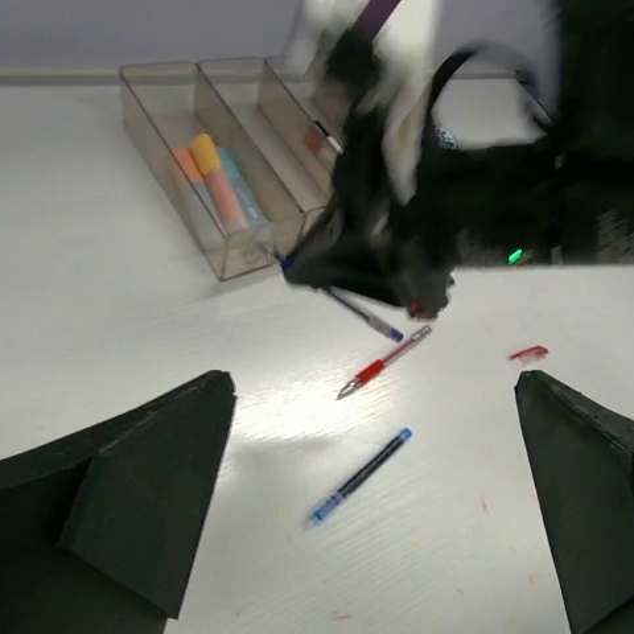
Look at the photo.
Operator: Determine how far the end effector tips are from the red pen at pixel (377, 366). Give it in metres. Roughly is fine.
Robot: 0.33 metres.
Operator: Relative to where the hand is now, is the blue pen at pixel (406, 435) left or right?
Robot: Right, judging by the image.
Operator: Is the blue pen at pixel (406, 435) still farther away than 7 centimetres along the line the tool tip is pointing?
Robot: yes
